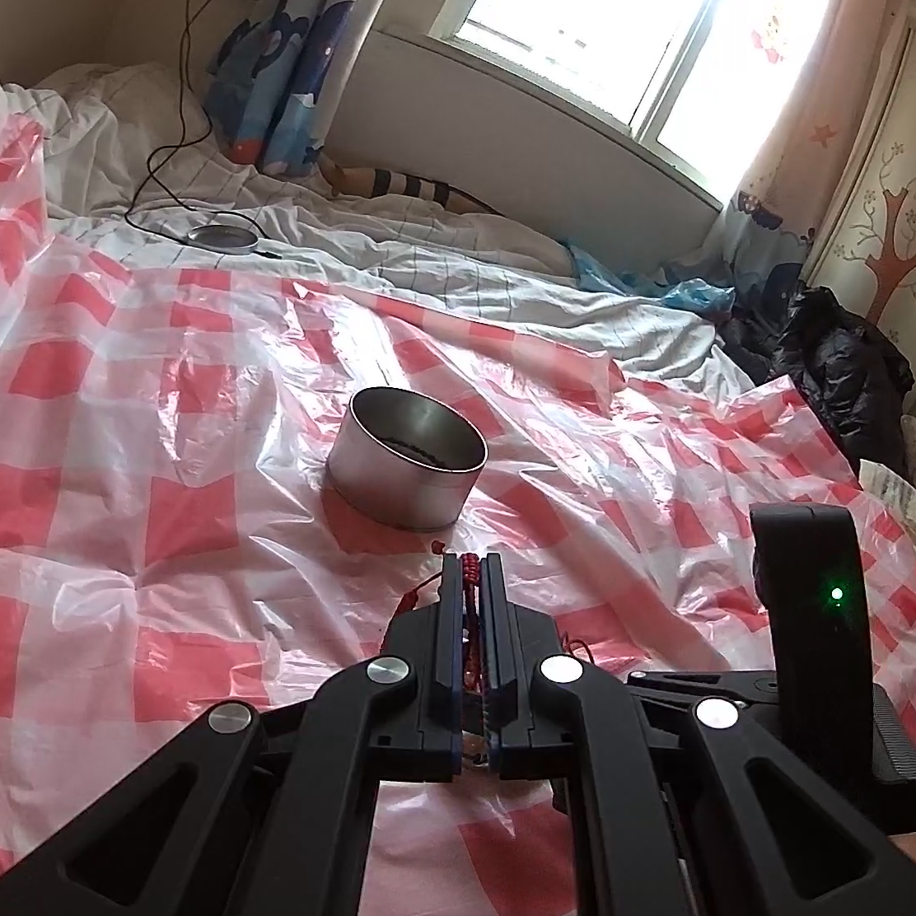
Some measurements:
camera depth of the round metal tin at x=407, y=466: 29.1 centimetres
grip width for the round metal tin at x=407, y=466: 9.0 centimetres
